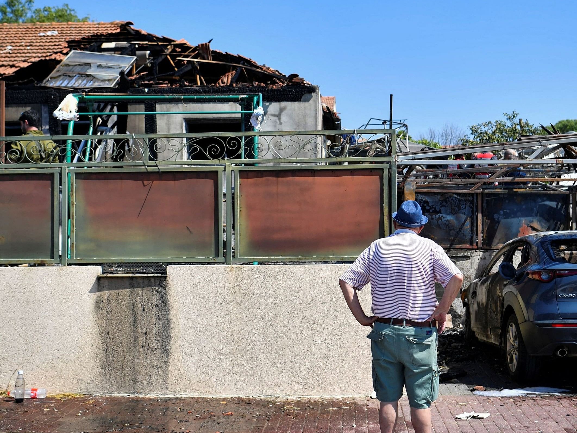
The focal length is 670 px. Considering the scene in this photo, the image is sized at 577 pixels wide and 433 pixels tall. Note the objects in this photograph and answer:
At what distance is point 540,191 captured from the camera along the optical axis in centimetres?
1359

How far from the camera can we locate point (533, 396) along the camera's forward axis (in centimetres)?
684

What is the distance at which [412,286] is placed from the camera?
4.52 metres

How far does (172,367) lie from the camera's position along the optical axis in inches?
269

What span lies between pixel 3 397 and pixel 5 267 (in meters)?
1.33

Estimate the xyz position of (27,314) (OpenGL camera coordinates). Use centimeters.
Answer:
(-269, -101, -705)

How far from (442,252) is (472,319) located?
17.7 ft

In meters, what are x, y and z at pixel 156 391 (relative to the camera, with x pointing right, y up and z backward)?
(-1.34, -1.77, -6.84)

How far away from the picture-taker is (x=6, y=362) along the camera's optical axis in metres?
7.06

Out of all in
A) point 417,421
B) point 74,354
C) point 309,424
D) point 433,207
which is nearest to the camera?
point 417,421

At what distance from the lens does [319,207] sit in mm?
6939

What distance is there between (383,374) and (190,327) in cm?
279

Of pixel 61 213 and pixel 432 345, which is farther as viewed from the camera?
pixel 61 213

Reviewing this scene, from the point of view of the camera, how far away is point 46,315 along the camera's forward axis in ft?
23.1

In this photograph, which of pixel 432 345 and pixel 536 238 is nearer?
pixel 432 345

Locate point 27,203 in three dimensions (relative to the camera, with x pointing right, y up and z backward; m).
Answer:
(-2.79, 0.14, -7.35)

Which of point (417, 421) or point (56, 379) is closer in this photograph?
point (417, 421)

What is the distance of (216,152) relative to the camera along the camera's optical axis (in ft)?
23.6

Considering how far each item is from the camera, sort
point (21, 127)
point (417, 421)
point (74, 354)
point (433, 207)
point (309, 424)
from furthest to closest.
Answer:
point (433, 207)
point (21, 127)
point (74, 354)
point (309, 424)
point (417, 421)

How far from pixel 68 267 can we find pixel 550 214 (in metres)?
10.2

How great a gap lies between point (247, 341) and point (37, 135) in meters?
3.62

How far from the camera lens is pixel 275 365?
6715 millimetres

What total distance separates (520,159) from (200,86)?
21.8ft
